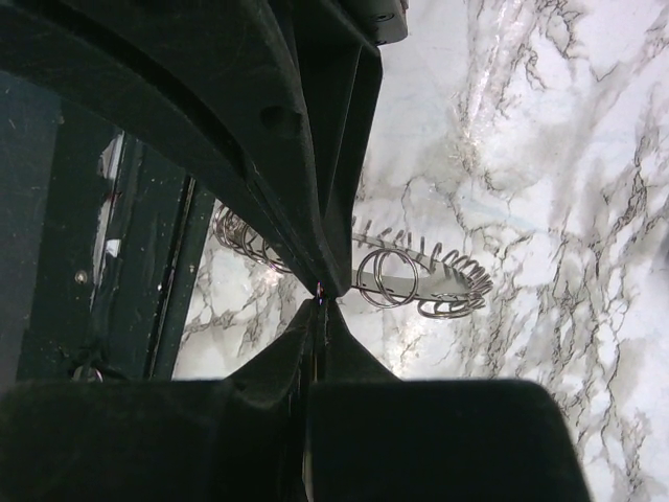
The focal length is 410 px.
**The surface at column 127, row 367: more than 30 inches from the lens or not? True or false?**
false

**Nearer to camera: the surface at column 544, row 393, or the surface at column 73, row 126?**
surface at column 544, row 393

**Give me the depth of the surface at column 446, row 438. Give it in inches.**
1.2

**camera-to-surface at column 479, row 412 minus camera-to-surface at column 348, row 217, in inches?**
-4.3

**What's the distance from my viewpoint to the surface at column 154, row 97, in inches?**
2.9

